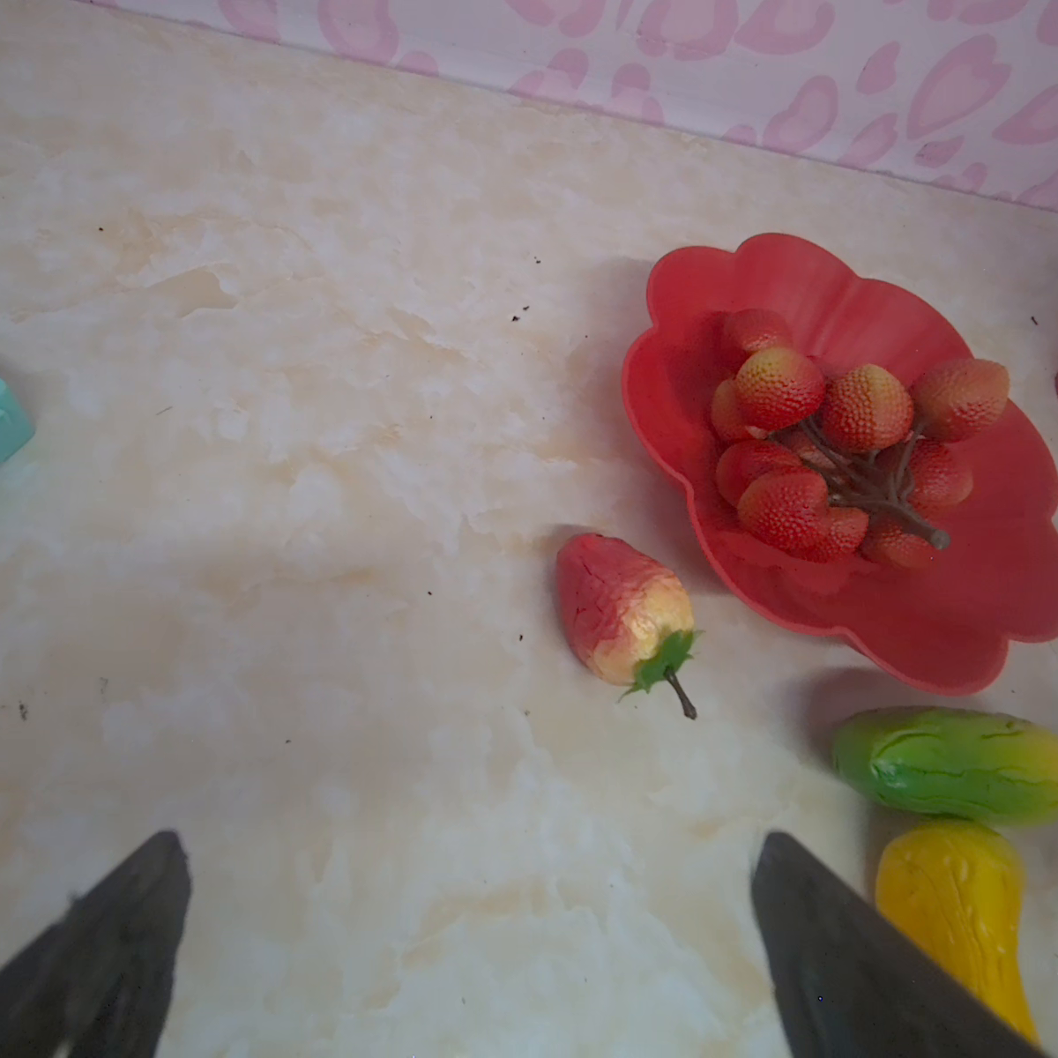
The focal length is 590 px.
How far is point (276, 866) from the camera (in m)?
0.21
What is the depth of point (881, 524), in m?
0.31
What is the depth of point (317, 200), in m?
0.36
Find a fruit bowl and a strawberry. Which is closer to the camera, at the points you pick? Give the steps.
Fruit bowl: pixel (937, 622), depth ≈ 28.9 cm
Strawberry: pixel (625, 607), depth ≈ 23.6 cm
Compare the depths: 23.6 < 28.9
Answer: strawberry
